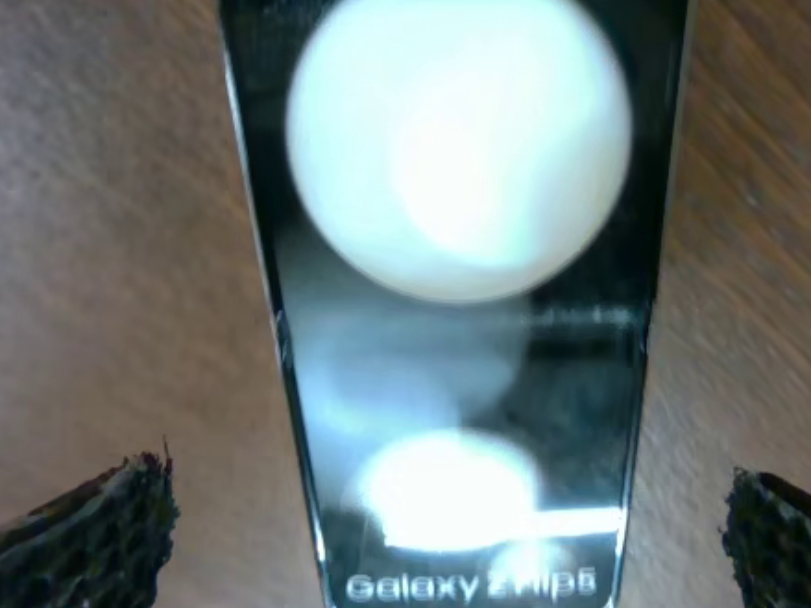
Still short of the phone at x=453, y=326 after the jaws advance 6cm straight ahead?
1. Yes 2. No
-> 2
